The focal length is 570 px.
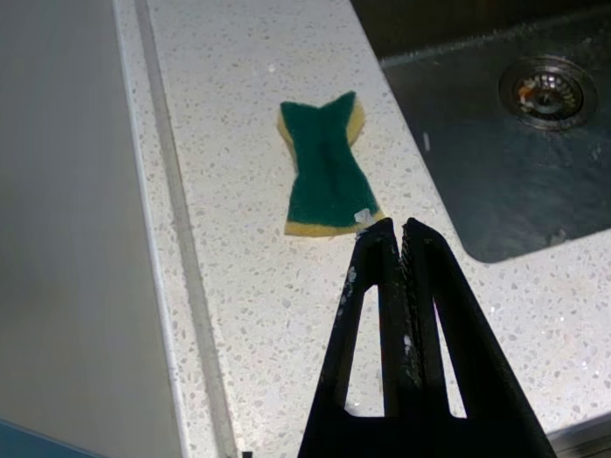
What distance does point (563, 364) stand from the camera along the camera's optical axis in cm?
29.3

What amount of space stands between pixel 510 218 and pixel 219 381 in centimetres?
38.2

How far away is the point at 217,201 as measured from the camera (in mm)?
384

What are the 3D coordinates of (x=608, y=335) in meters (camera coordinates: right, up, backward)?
(0.169, -0.059, -0.299)

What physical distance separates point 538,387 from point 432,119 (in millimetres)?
418

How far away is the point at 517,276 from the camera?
1.090ft

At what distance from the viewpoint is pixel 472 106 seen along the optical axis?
0.658m

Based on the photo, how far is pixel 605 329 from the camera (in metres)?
0.301

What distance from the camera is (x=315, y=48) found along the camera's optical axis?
449 mm

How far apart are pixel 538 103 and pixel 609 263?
1.220 feet

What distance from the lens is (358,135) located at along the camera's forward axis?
40.0cm

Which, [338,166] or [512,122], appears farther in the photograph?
[512,122]

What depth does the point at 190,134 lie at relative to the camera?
41.5cm

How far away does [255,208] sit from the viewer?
38.0cm

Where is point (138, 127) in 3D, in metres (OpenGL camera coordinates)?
(-0.102, 0.062, -0.365)

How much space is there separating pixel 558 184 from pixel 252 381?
433 millimetres

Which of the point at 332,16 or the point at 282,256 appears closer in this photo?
the point at 282,256

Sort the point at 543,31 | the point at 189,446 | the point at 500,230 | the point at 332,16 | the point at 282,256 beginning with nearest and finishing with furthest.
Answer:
the point at 189,446 → the point at 282,256 → the point at 332,16 → the point at 500,230 → the point at 543,31

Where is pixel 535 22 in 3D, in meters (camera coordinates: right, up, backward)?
(0.285, 0.255, -0.697)

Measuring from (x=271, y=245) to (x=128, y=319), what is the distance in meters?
0.133

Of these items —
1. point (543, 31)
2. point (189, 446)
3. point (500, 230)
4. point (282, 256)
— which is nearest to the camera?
point (189, 446)

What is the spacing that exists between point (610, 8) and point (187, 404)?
2.362 feet

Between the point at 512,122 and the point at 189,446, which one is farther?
the point at 512,122
